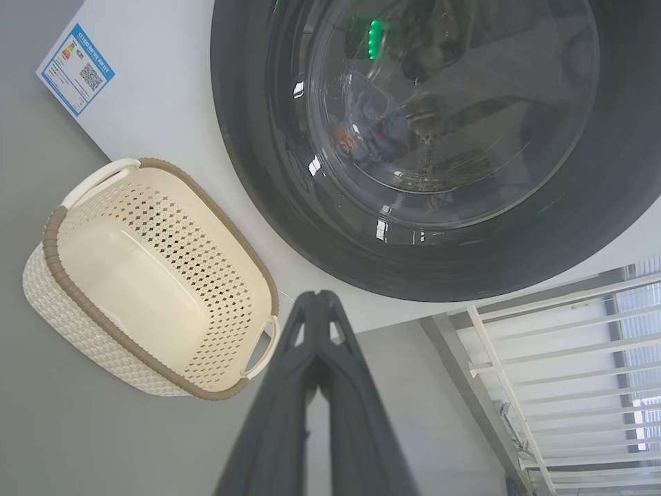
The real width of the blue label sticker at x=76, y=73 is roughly 3 inches.
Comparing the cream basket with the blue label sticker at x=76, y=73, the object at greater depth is the cream basket.
